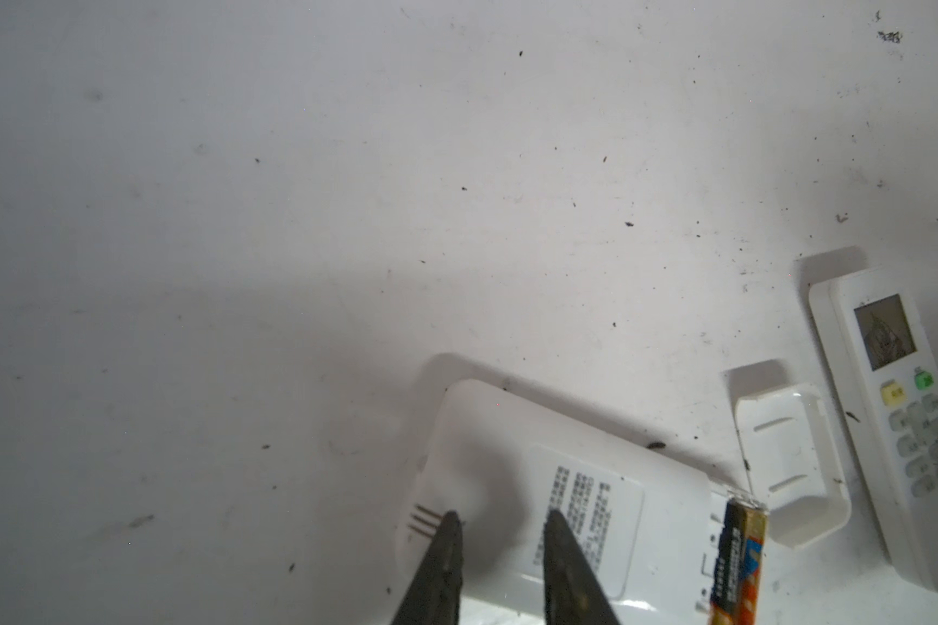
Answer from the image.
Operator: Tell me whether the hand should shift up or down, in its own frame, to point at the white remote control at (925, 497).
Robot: Shift down.
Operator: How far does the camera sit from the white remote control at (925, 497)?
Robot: 0.157 m from the camera.
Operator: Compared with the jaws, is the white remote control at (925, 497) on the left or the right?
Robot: The answer is right.
